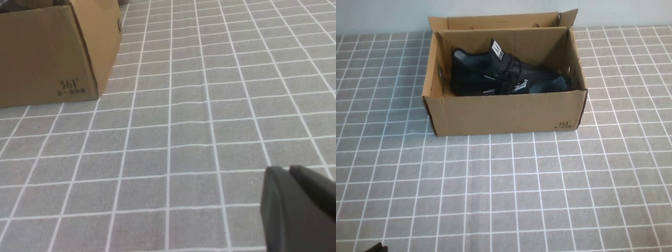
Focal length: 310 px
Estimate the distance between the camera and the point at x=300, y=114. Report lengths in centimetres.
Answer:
35.1
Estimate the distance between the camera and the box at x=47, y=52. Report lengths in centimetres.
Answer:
38.1
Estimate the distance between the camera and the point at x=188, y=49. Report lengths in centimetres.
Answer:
50.6
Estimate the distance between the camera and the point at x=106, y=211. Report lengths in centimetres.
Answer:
28.2
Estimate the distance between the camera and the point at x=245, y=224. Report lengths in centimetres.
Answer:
25.5
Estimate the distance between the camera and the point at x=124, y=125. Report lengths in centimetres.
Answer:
37.4
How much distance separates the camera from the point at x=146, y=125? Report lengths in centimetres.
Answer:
36.9
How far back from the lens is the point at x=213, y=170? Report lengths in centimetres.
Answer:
30.3
